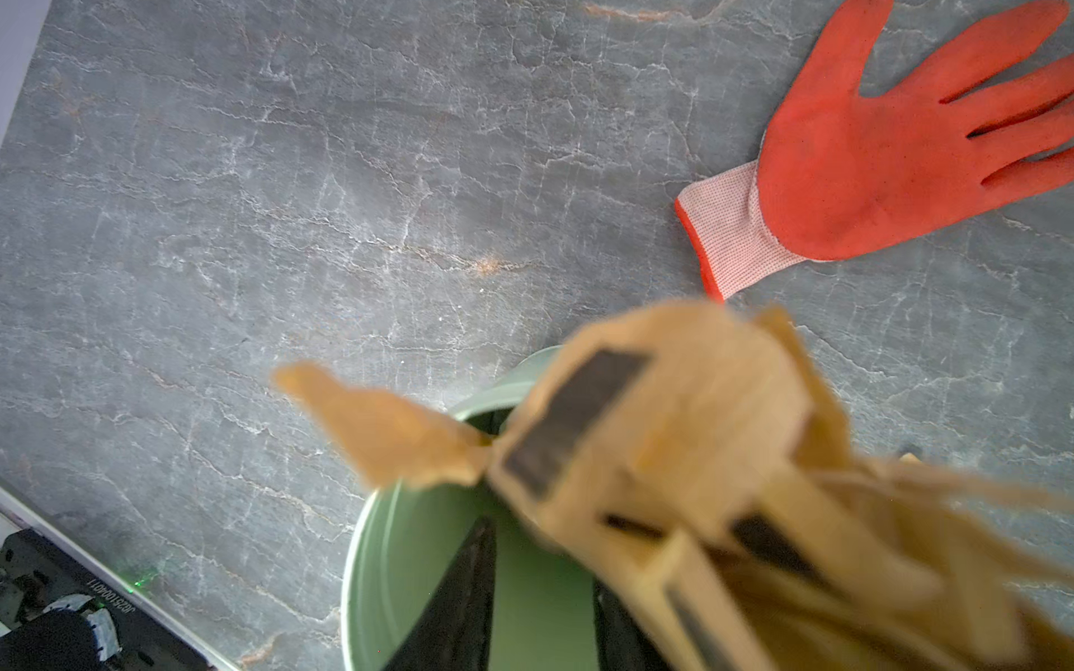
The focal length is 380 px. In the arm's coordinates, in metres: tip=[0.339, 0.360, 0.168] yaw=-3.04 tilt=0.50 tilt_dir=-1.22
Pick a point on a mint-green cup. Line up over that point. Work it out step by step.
Mint-green cup: pixel (378, 588)
Going straight down, the gripper lands at: (572, 413)
Gap right in the image ≈ -0.048 m
Gap up in the image ≈ -0.020 m
Image right, in the arm's axes = (cos(yaw), sin(yaw)) = (cos(-3.04), sin(-3.04)) = (-0.995, -0.101)
Image up, in the arm's axes = (-sin(yaw), cos(yaw)) = (0.101, -0.995)
Move = gap right * image right + gap up * image up = -0.048 * (-0.995, -0.101) + (-0.020) * (0.101, -0.995) = (0.046, 0.025) m
Target = tip + move = (0.339, 0.360) + (0.046, 0.025) = (0.385, 0.385) m
Distance to move = sqrt(0.046^2 + 0.025^2) = 0.052 m
Already lined up (within 0.02 m)? 0.052 >= 0.02, so no
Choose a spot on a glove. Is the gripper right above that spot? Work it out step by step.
Glove: pixel (867, 173)
Going straight down, the gripper lands at: (572, 413)
Gap right in the image ≈ 0.165 m
Gap up in the image ≈ 0.134 m
Image right, in the arm's axes = (cos(yaw), sin(yaw)) = (cos(-3.04), sin(-3.04)) = (-0.995, -0.101)
Image up, in the arm's axes = (-sin(yaw), cos(yaw)) = (0.101, -0.995)
Move = gap right * image right + gap up * image up = 0.165 * (-0.995, -0.101) + 0.134 * (0.101, -0.995) = (-0.151, -0.150) m
Target = tip + move = (0.339, 0.360) + (-0.151, -0.150) = (0.188, 0.210) m
Distance to move = sqrt((-0.151)^2 + (-0.150)^2) = 0.213 m
Lined up (within 0.02 m)? 0.213 >= 0.02, so no
